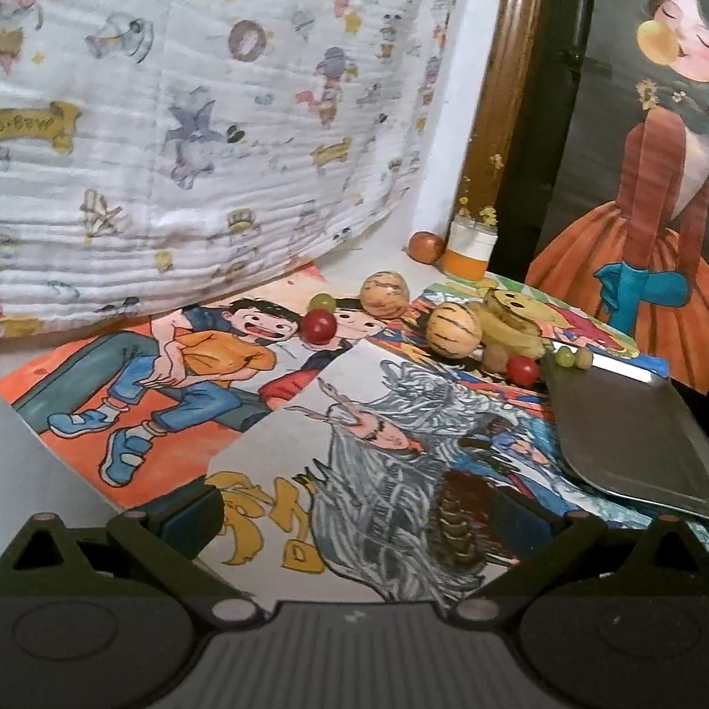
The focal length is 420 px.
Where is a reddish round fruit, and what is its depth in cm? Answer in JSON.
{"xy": [319, 325], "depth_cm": 33.7}
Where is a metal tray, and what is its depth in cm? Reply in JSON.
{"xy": [630, 436], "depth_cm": 33.2}
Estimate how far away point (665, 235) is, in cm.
72.8
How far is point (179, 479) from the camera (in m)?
0.18
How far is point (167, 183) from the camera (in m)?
0.23
